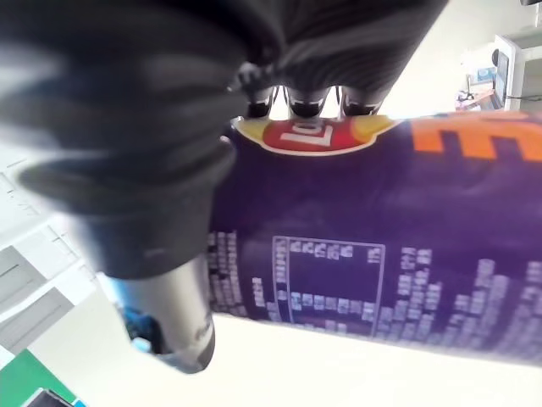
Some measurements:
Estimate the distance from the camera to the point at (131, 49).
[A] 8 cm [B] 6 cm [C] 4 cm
C
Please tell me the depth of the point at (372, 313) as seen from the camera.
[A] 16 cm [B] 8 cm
B
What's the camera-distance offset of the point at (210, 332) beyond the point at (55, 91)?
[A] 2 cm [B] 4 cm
B
